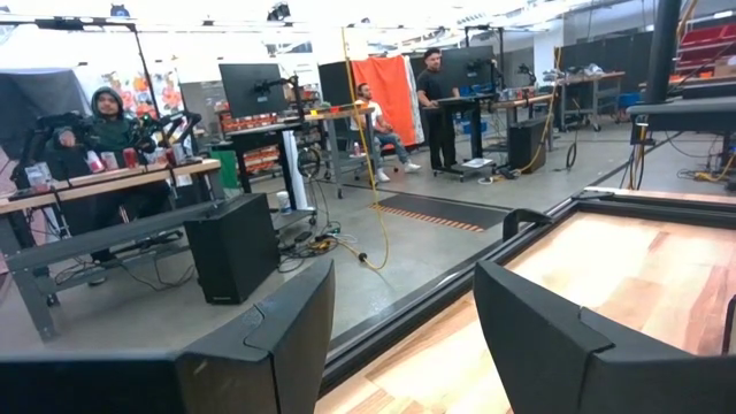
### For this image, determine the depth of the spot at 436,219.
approximately 3.22m

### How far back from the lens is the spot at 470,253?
approximately 2.52m

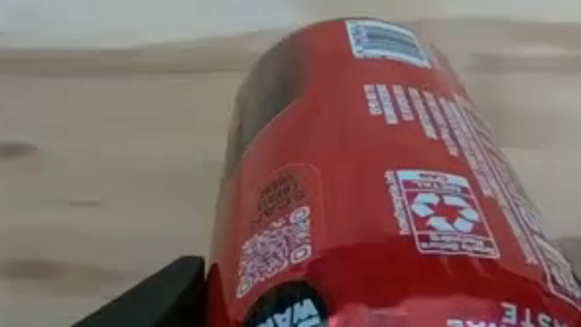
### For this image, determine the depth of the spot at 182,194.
approximately 0.31m

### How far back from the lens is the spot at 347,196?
approximately 0.10m

